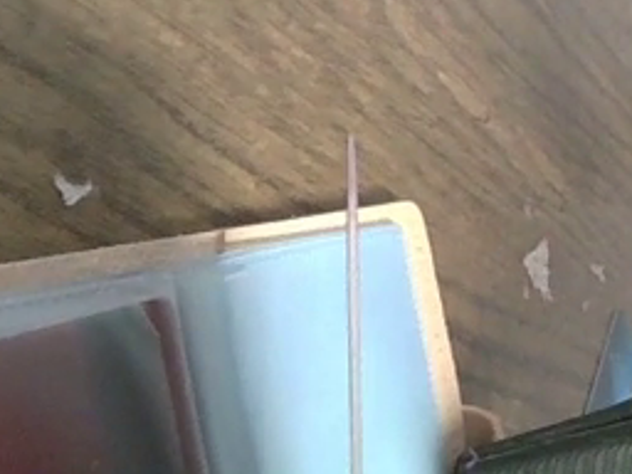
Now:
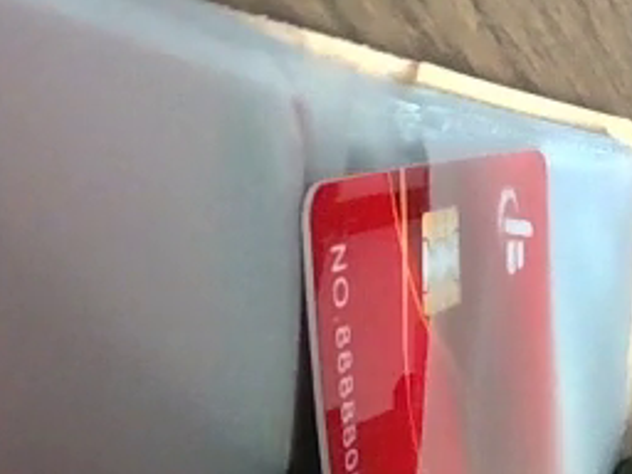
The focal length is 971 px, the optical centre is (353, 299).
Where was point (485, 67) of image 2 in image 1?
[269, 211]
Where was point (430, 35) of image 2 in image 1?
[219, 209]
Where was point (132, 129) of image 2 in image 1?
[28, 368]
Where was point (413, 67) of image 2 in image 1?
[218, 236]
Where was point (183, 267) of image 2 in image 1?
[84, 440]
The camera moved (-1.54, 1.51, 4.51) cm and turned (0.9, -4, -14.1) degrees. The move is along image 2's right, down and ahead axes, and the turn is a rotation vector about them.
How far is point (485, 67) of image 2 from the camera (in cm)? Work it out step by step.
Same point in image 1: (269, 211)
Lens distortion: small
Without the rotation = (269, 211) rotated by (-0.9, 4, 14.1) degrees = (358, 217)
Shift in y = 217 - 67 = 150 px
Pixels from centre = 217 - 299 = -82 px
Depth = (focal length * move down - pixels from centre * move ahead) / shift = (971 * 1.51 - (-82) * 4.51) / 150 = (1466.21 - (-369.82)) / 150 = 1836.03 / 150 = 12.2 cm
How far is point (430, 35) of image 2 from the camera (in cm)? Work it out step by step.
Same point in image 1: (219, 209)
Lens distortion: small
Without the rotation = (219, 209) rotated by (-0.9, 4, 14.1) degrees = (311, 203)
Shift in y = 203 - 35 = 168 px
Pixels from centre = 203 - 299 = -96 px
Depth = (focal length * move down - pixels from centre * move ahead) / shift = (971 * 1.51 - (-96) * 4.51) / 168 = (1466.21 - (-432.96)) / 168 = 1899.17 / 168 = 11.3 cm
